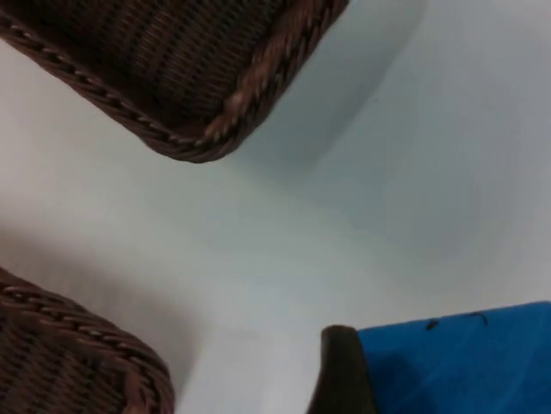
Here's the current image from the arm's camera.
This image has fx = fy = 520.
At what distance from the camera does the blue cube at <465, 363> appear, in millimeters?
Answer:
102 mm
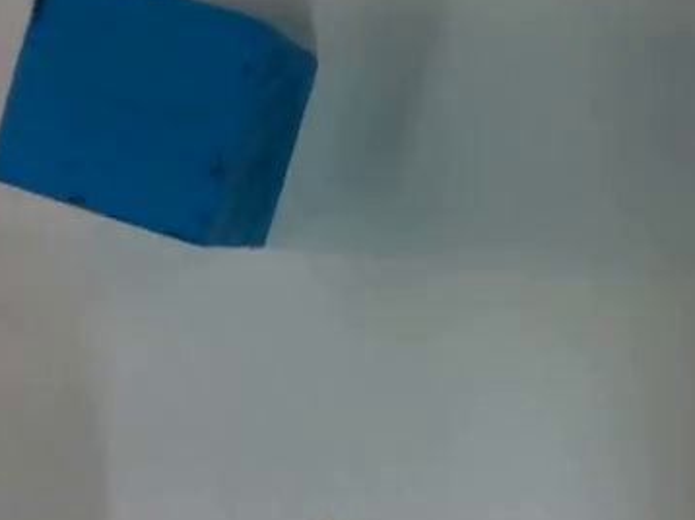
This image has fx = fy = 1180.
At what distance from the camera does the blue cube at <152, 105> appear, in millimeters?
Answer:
244 mm
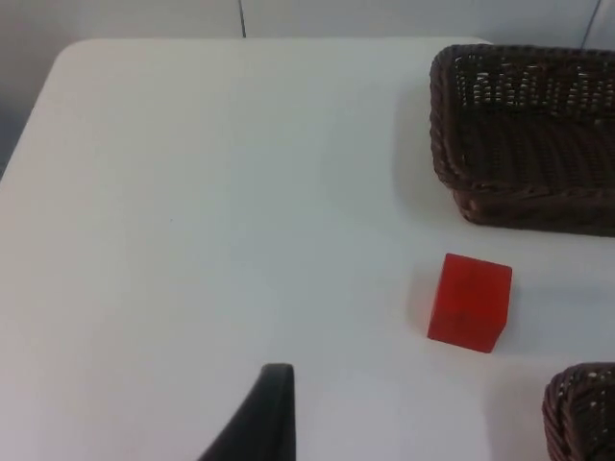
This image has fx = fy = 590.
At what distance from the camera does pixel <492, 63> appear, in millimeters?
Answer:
560 mm
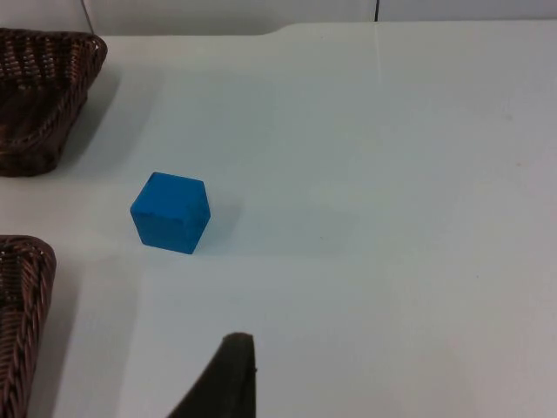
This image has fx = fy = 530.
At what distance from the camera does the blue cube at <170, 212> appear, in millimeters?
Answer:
449 mm
